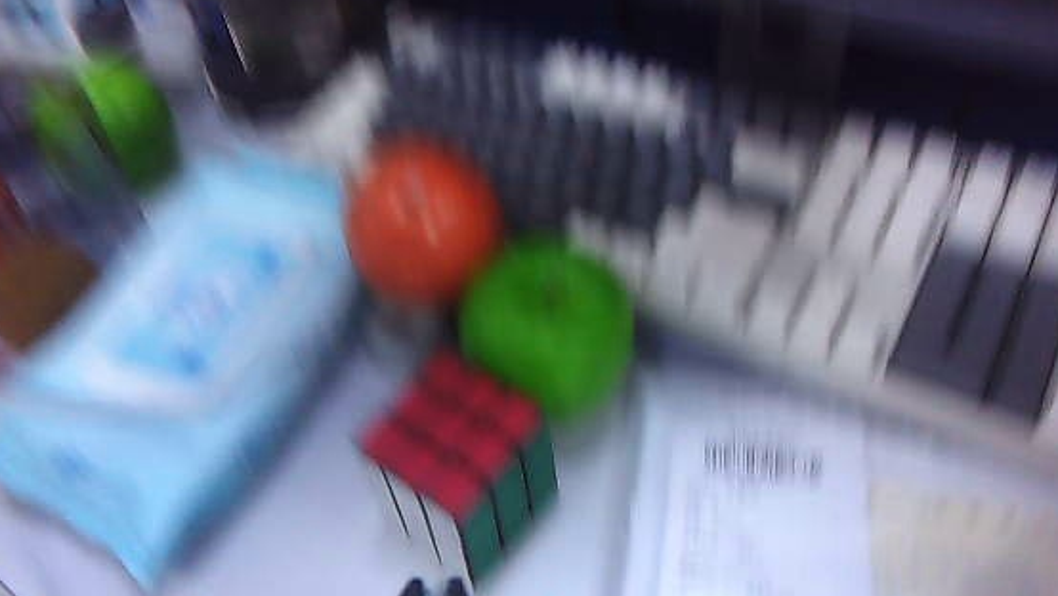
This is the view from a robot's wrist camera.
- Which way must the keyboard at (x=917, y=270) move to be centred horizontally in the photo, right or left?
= left
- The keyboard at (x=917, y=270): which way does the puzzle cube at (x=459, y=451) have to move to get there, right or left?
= right
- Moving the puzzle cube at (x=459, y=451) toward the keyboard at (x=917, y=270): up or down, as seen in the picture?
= up
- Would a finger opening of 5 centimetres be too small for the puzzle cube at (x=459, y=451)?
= Yes.
